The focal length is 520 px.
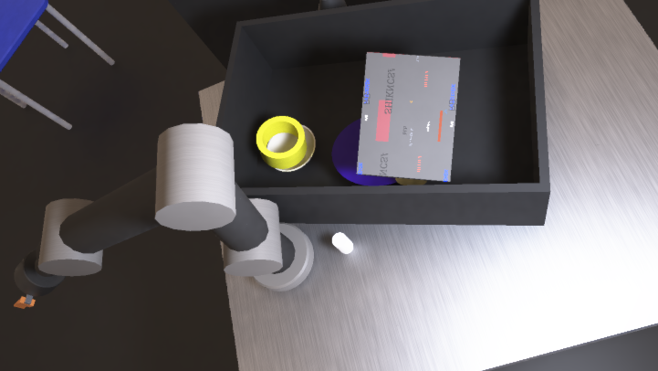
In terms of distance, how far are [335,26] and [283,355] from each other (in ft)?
2.178

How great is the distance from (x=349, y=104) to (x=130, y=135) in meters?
1.525

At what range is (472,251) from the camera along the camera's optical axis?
95.7 cm

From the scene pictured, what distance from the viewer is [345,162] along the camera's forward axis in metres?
1.048

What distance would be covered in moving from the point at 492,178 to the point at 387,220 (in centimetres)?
21.2

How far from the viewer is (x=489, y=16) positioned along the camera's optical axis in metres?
1.007

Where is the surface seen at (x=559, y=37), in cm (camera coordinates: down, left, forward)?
(-29.7, -46.5, 105.9)

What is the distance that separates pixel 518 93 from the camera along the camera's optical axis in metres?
1.039

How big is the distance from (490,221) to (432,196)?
0.156 m

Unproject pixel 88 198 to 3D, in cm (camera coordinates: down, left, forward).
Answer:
(5.9, 105.9, 228.0)

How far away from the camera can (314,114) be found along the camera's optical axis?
116.9 cm

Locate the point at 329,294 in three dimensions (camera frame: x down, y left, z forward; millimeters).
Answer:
(209, -2, 1008)

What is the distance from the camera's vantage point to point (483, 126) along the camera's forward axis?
1.036 m

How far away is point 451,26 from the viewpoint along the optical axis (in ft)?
3.430

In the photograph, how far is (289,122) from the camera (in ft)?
3.586

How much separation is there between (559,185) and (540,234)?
0.099 metres

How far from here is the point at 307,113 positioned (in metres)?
1.176

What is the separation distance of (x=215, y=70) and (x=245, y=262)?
1634 millimetres
